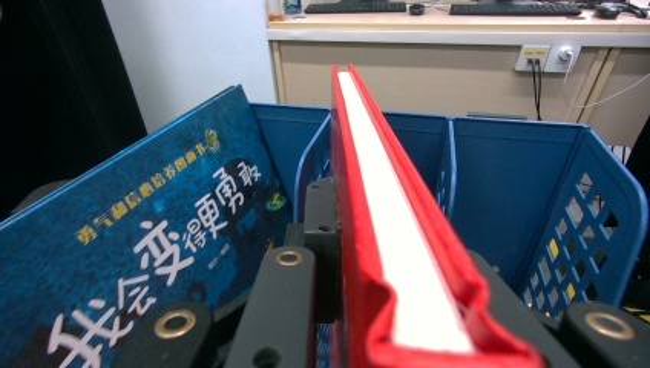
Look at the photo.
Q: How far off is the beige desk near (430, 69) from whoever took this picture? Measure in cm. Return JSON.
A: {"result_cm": 125}
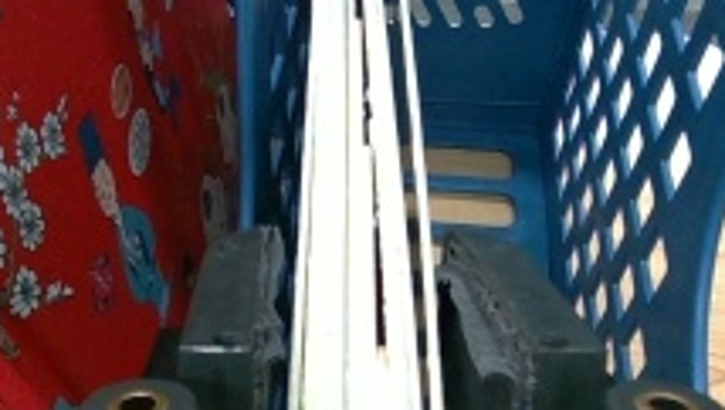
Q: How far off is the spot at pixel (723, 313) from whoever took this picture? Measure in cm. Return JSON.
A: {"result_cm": 25}
